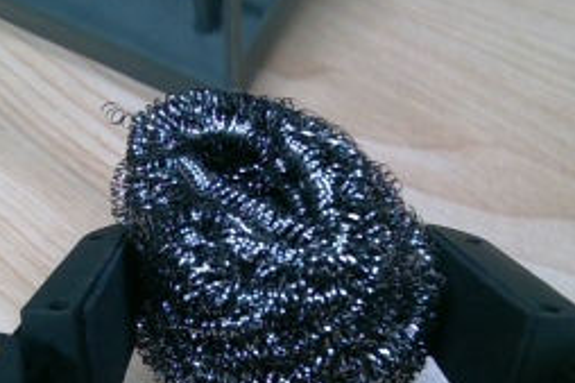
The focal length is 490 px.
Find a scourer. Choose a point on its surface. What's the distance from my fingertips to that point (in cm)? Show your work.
Where the fingertips would meet: at (278, 271), depth ~ 11.2 cm
Scourer: at (290, 277), depth ~ 7.3 cm
Forward = object depth - fingertip depth = 7.3 - 11.2 = -3.9 cm
Right of the fingertips ~ -0.1 cm
Down from the fingertips ~ -0.1 cm
Total distance = sqrt(forward**2 + right**2 + down**2) = sqrt((-3.9)**2 + (-0.1)**2 + (-0.1)**2) = 3.9 cm
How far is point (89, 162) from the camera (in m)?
0.152
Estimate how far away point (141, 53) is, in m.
0.155
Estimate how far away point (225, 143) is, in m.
0.090
